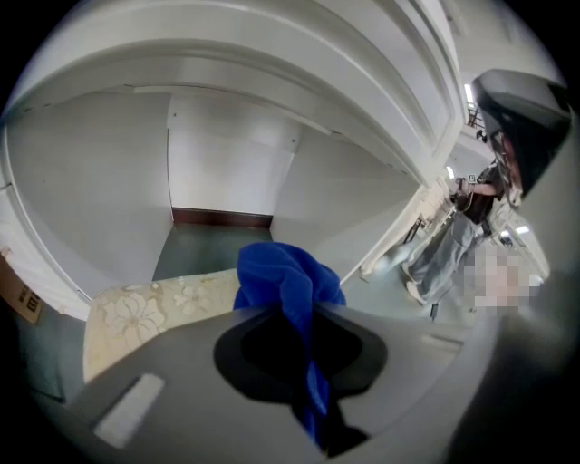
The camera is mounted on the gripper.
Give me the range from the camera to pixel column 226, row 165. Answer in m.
roughly 0.552 m
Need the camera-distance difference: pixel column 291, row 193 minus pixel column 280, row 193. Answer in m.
roughly -0.123 m
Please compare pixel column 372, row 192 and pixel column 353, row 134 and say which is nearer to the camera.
pixel column 353, row 134
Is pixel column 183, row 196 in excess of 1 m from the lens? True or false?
false
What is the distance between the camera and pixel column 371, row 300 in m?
roughly 0.708 m
